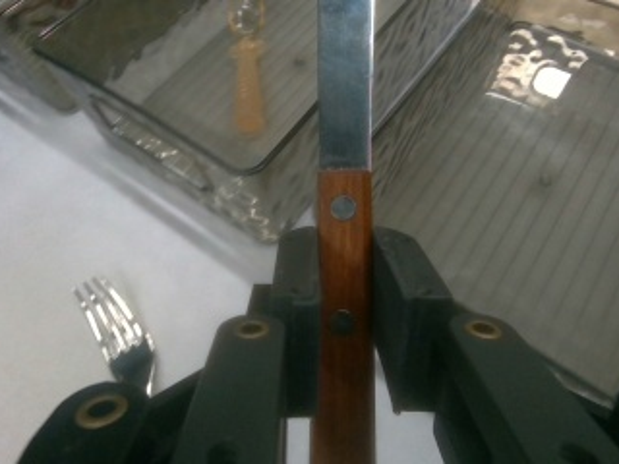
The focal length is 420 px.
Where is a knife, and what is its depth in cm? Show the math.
Position in the image: (343, 430)
Opposite edges: (320, 232), (370, 232)
Span in the image = 370 - 320 = 50 px
Real span: about 1.0 cm
Distance = focal length * real span / span in the image = 420 * 1.0 / 50 = 8.4 cm
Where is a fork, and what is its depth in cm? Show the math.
Position in the image: (124, 341)
Opposite edges: (100, 348), (139, 326)
Span in the image = sqrt((139 - 100)^2 + (348 - 326)^2) = 45 px
Real span: about 2.3 cm
Distance = focal length * real span / span in the image = 420 * 2.3 / 45 = 21.5 cm
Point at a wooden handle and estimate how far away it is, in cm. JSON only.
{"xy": [248, 111], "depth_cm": 27.2}
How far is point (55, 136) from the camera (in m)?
0.291
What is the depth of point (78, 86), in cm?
21.8
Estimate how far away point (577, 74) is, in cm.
28.7
